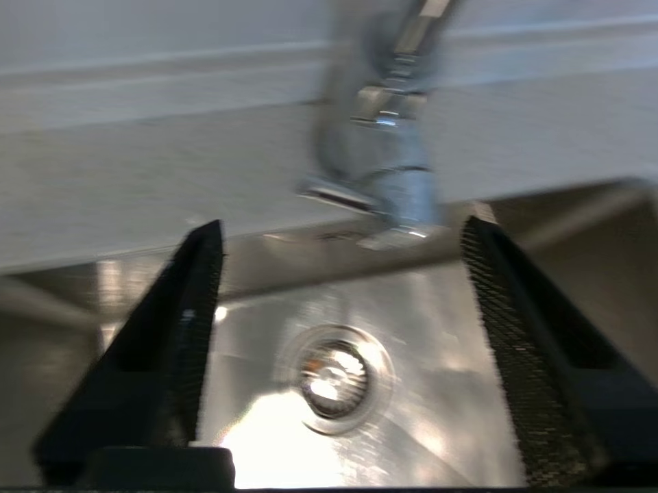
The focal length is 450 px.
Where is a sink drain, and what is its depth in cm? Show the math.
Location: (335, 365)
Edge pixels: (312, 328), (364, 422)
Span in the image = √((364 - 312)² + (422 - 328)²) = 107 px
Physical span ≈ 12.2 cm
Depth = focal length · physical span / span in the image = 450 · 12.2 / 107 = 51.3 cm
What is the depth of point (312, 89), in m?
0.335
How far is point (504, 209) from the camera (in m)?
0.389
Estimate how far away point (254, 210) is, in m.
0.329
